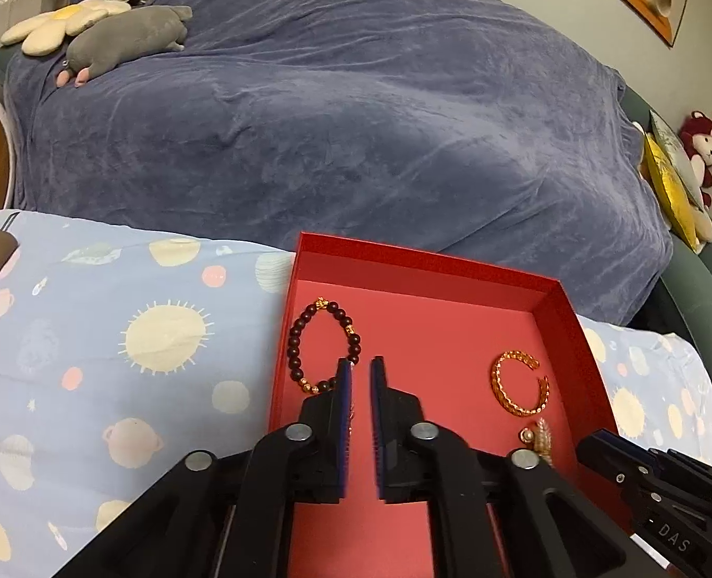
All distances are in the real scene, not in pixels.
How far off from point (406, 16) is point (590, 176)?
2.464 feet

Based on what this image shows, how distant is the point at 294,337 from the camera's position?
0.22 m

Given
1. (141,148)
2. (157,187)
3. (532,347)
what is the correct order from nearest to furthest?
(532,347) → (141,148) → (157,187)

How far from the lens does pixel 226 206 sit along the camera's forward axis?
0.67m

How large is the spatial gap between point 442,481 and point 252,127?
667 millimetres

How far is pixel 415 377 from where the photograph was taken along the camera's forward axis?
22.4 centimetres

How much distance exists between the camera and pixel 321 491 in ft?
0.22

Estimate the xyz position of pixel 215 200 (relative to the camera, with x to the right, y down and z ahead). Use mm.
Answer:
(-315, -197, 659)

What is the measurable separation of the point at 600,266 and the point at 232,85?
3.477 feet

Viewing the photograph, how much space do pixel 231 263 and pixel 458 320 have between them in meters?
0.20

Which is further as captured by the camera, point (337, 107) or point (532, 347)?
point (337, 107)

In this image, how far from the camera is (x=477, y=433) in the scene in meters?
0.20

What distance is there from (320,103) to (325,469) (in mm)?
665

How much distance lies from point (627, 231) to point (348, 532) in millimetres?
1031

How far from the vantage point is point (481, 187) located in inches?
25.26

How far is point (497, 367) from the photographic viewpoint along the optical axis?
0.24 m

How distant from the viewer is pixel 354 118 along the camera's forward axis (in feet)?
1.92

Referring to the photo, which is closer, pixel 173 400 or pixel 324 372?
pixel 173 400

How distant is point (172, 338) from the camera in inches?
7.76

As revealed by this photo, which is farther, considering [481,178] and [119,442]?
[481,178]

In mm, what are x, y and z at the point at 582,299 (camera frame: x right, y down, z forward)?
(659, 32, 773)

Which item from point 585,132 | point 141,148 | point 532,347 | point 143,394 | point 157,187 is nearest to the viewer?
point 143,394

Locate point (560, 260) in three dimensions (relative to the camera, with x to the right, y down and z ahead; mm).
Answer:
(535, -74, 724)
